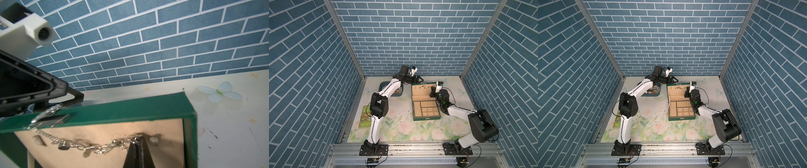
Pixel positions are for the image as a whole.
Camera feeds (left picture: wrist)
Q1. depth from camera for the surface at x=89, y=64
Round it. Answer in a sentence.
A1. I'd say 46 cm.

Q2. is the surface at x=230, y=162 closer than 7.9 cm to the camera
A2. Nope

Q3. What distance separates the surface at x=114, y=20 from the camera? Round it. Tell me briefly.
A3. 33 cm from the camera.

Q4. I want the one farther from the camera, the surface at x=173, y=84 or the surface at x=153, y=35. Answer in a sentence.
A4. The surface at x=173, y=84 is further away.

